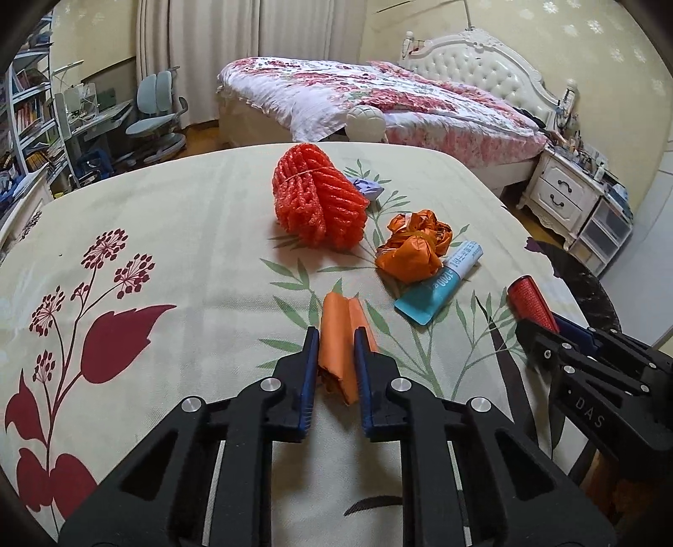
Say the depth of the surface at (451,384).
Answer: 12.5 centimetres.
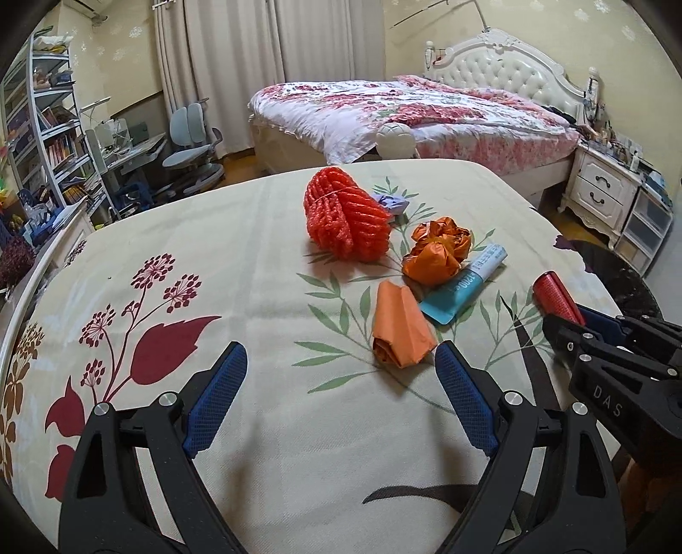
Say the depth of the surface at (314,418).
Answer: 12.2 centimetres.
